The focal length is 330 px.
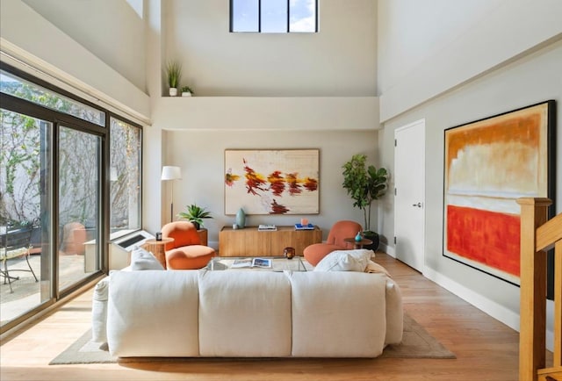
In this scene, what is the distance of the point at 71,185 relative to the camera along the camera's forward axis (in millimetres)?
4004

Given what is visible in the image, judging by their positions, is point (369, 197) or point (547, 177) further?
point (369, 197)

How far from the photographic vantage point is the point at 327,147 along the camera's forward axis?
21.9 ft

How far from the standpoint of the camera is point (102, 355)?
8.58 ft

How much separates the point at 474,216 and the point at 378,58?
403cm

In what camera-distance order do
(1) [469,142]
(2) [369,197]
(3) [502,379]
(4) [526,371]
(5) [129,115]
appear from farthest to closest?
(2) [369,197] → (5) [129,115] → (1) [469,142] → (3) [502,379] → (4) [526,371]

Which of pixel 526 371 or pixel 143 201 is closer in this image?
pixel 526 371

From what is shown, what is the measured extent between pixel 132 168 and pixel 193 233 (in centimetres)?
177

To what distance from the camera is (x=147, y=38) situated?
6.07 metres

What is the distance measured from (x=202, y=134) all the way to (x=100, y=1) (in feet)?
9.03

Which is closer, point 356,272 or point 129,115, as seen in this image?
point 356,272

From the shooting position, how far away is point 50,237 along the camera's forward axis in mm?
3545

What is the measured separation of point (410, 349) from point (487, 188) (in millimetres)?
1865

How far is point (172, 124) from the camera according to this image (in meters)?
6.14

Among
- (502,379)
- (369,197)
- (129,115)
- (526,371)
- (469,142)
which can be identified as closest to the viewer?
(526,371)

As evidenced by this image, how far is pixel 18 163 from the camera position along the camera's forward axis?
3.12 m

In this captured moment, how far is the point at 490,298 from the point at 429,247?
1.29 metres

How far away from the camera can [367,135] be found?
22.0 feet

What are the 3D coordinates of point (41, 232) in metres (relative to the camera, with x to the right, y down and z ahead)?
(-2.48, 0.43, 3.43)

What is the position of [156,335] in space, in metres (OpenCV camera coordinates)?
(-0.91, 1.07, 2.43)

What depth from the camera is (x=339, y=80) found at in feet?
21.5

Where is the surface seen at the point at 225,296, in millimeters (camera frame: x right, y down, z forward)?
(-406, 770, 2406)

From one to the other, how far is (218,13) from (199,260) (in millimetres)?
4774
